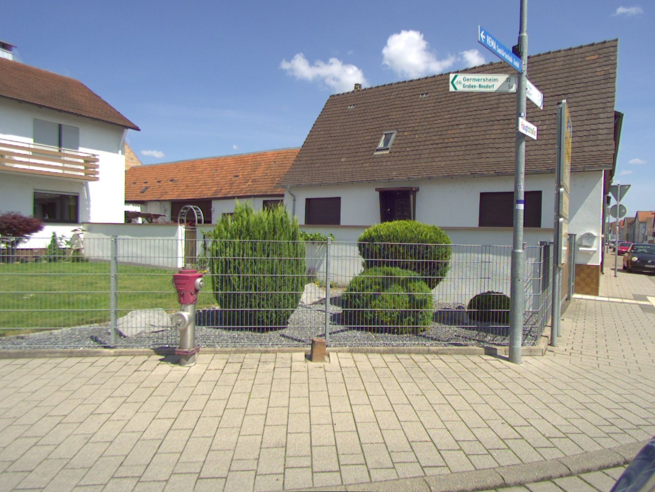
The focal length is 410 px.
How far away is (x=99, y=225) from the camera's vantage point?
57.5ft

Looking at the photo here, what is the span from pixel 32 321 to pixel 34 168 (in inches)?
553

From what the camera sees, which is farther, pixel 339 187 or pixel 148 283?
pixel 339 187

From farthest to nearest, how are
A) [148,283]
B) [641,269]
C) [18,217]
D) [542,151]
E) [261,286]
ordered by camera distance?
[641,269], [18,217], [542,151], [148,283], [261,286]

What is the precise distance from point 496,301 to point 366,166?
9646 millimetres

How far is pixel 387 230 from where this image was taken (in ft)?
23.5

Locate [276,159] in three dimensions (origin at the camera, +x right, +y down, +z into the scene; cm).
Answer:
(-295, -481, 2355)

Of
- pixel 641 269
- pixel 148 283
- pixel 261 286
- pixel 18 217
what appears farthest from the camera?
pixel 641 269

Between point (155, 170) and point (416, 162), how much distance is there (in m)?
22.5

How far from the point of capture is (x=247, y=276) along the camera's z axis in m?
5.47

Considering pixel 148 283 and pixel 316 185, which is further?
pixel 316 185

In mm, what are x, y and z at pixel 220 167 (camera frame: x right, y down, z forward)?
(-6798, -4800, 25929)

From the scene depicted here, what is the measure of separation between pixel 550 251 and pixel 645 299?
622cm

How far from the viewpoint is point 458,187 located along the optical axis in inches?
523

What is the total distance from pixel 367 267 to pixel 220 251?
2353 mm

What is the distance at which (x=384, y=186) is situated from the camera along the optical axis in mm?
14444

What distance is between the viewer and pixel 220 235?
19.0ft

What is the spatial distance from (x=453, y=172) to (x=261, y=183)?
12.2 meters

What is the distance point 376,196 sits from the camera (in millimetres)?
15029

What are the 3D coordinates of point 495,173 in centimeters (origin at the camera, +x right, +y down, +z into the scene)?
(523, -216, 1248)

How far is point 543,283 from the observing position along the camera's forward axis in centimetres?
536

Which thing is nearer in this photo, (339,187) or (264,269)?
(264,269)

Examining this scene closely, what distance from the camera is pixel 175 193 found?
26043mm
